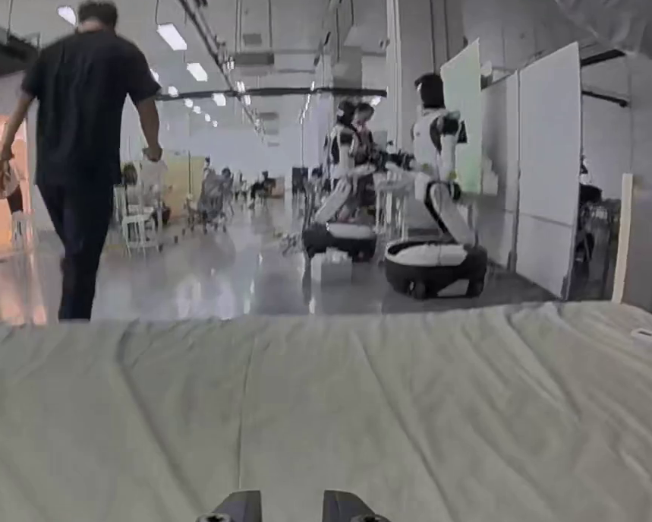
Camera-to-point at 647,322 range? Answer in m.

0.93 m.

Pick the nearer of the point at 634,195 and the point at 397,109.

The point at 634,195.

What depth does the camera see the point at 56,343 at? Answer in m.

0.81 m.

